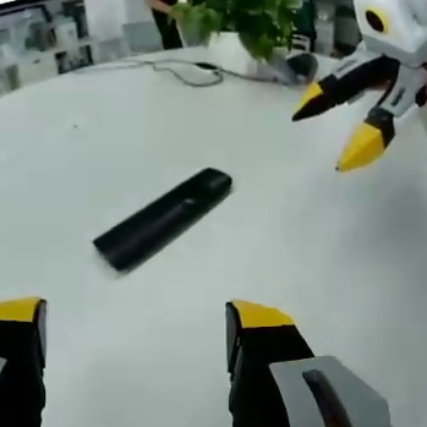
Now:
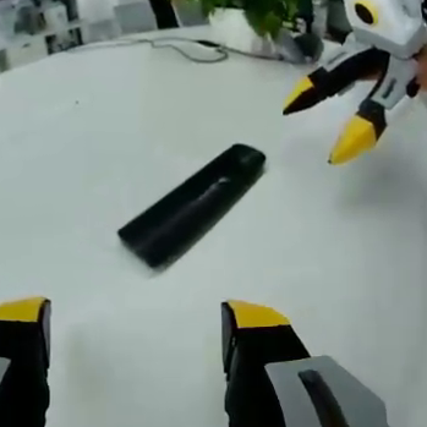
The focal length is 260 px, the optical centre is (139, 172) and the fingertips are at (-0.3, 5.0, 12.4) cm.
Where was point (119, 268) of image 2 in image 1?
[94, 274]
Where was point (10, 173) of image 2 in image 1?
[12, 189]
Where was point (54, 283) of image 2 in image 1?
[48, 288]
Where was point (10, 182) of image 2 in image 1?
[12, 198]
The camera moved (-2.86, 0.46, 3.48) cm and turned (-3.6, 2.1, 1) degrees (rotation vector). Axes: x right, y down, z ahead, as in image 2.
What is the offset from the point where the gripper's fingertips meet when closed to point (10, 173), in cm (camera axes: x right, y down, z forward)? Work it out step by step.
In image 1: (12, 189)
Lens distortion: noticeable, but triangulation still works here
Corrected for the turn = (12, 189) rotated by (3.6, -2.1, -1) degrees = (0, 175)
Shift in x = 0 − 10 = -10 px
Pixels from centre = 0 − 139 = -139 px
Depth = (focal length × move right − pixels from centre × move ahead) ÷ shift = (260 × (-2.86) − (-139) × 3.48) ÷ (-10) = (-743.6 − (-483.72)) ÷ (-10) = -259.88 ÷ (-10) = 26.0 cm
Right of the camera ≈ -14.2 cm
Down from the camera ≈ 0.0 cm
Offset = (right, down, depth) − fingertips = (-14.2, 0.0, 26.0) − (-0.3, 5.0, 12.4) = (-13.9, -5.0, 13.6) cm
Would closing now pinch that exact spot? no
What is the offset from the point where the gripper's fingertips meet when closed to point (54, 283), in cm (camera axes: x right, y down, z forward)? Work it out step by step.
In image 1: (48, 288)
Lens distortion: too large to triangulate
Estimated depth ≈ 15.4 cm
Right of the camera ≈ -5.6 cm
Down from the camera ≈ 7.3 cm
Offset = (right, down, depth) − fingertips = (-5.6, 7.3, 15.4) − (-0.3, 5.0, 12.4) = (-5.3, 2.3, 3.0) cm
Would closing now pinch that exact spot? no
